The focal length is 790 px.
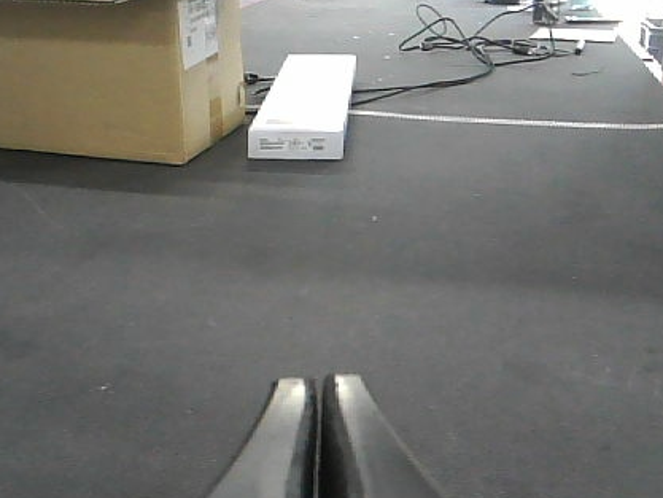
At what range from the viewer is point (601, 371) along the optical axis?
643mm

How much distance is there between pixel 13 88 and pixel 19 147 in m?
0.089

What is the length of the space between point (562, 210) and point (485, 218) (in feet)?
0.324

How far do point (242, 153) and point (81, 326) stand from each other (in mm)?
527

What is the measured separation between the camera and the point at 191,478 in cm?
52.4

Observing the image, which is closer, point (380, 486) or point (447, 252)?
point (380, 486)

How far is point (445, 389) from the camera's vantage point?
0.619 metres

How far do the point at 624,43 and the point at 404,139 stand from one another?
1048mm

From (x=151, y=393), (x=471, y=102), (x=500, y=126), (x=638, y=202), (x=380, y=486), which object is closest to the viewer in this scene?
(x=380, y=486)

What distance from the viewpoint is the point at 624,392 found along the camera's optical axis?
615 millimetres

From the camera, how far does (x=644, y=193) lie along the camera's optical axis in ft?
3.351

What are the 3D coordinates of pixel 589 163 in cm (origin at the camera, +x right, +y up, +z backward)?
(36.8, 12.3, -113.7)

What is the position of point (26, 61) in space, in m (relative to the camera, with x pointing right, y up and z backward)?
(-0.432, 0.266, -1.111)

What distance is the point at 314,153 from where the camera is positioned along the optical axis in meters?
1.142

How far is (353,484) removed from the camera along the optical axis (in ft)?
0.302

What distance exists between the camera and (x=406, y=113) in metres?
1.392

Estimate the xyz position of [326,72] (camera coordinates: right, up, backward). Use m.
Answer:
(-0.009, 0.328, -1.459)

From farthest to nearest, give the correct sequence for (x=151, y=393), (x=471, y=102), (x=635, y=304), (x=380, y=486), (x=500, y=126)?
(x=471, y=102)
(x=500, y=126)
(x=635, y=304)
(x=151, y=393)
(x=380, y=486)

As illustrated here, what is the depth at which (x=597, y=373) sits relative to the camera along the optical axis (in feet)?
2.102

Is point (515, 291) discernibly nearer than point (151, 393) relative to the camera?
No

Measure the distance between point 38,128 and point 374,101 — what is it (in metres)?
0.612

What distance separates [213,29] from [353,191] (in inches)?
13.53

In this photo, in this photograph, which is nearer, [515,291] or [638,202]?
[515,291]
